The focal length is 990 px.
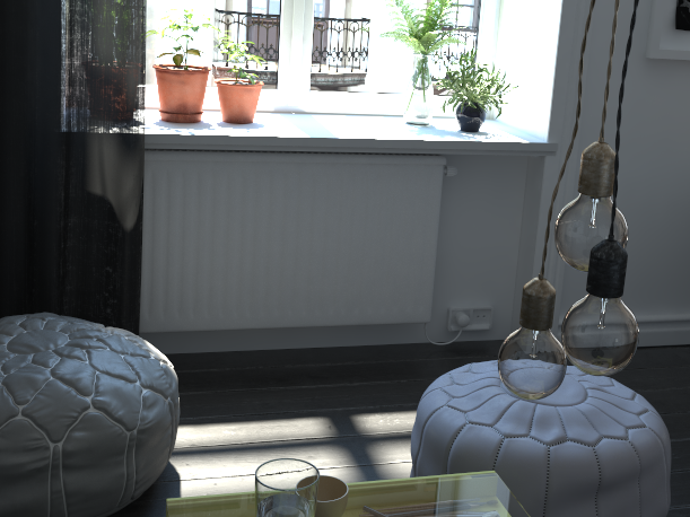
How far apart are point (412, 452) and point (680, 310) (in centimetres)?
179

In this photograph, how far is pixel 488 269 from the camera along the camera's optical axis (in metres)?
3.59

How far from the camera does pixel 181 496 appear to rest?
2526 mm

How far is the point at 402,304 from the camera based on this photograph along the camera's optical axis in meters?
3.44

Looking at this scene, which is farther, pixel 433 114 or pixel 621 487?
pixel 433 114

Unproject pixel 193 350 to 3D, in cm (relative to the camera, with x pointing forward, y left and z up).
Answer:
(341, 50, -31)

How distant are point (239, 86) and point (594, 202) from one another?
2.39m

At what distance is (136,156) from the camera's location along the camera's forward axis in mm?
2893

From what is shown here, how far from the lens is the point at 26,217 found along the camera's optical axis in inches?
115

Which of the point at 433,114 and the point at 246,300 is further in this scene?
the point at 433,114

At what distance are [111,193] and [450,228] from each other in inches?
47.1

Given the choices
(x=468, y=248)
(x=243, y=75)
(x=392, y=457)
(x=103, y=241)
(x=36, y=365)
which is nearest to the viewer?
(x=36, y=365)

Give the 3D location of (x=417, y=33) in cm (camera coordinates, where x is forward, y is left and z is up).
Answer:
(343, -25, 79)

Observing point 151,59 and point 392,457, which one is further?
point 151,59

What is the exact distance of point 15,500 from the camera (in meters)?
2.22

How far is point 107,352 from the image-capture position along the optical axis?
7.99ft

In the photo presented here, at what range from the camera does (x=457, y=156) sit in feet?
11.3

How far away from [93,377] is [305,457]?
2.22 ft

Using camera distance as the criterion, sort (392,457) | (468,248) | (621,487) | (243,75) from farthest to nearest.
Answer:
(468,248) > (243,75) > (392,457) > (621,487)

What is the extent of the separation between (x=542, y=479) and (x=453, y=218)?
1.55 meters

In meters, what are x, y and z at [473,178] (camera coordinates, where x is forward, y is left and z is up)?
(3.47, -0.45, 0.28)

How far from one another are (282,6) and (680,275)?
5.80 ft

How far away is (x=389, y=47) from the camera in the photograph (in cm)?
364
